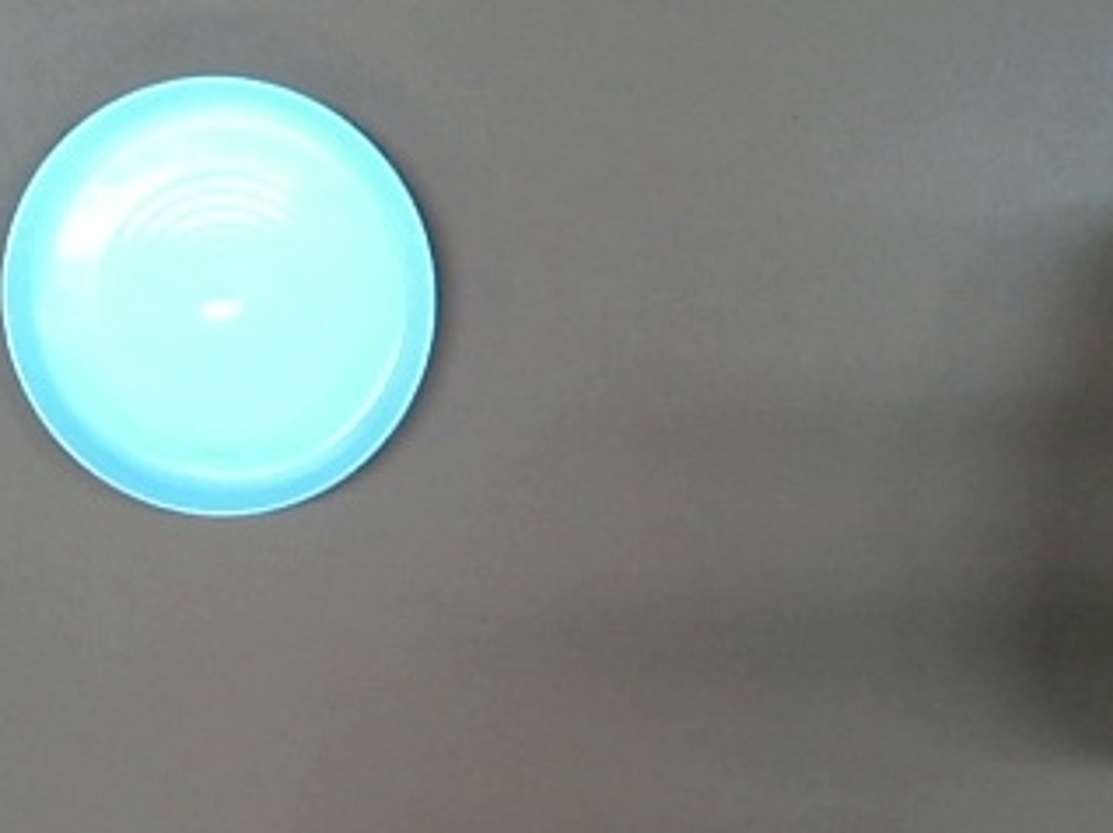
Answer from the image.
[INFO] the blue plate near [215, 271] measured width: 18.6cm
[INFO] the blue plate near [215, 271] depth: 59.0cm
